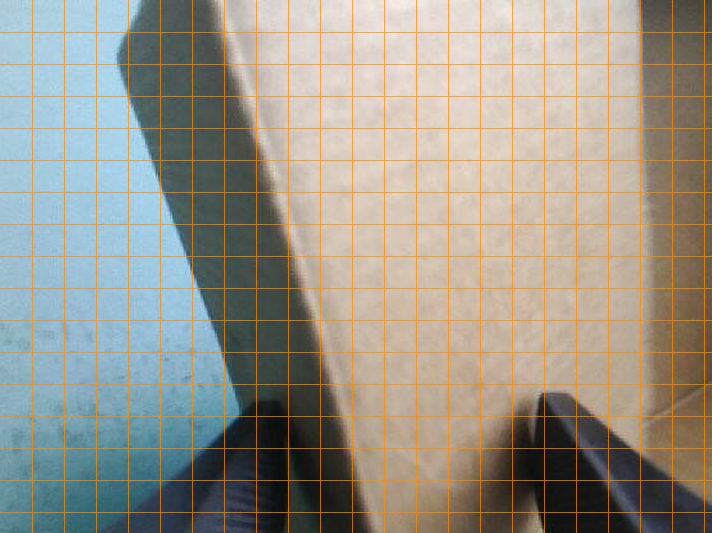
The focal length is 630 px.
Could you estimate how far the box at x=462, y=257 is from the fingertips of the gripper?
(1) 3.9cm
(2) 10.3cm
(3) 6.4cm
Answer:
1
